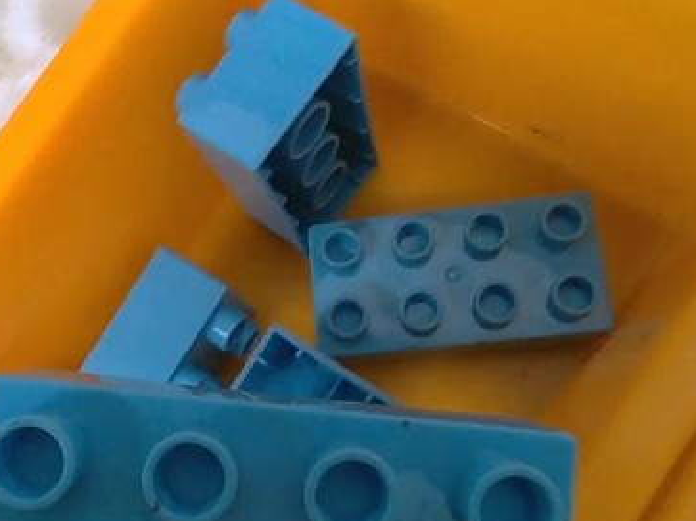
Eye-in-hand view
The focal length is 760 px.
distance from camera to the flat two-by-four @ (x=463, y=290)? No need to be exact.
~169mm
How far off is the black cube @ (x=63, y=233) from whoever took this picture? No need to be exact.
not in this picture
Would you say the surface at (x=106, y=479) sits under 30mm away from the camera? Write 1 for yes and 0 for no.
0
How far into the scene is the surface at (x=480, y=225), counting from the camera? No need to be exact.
~172mm
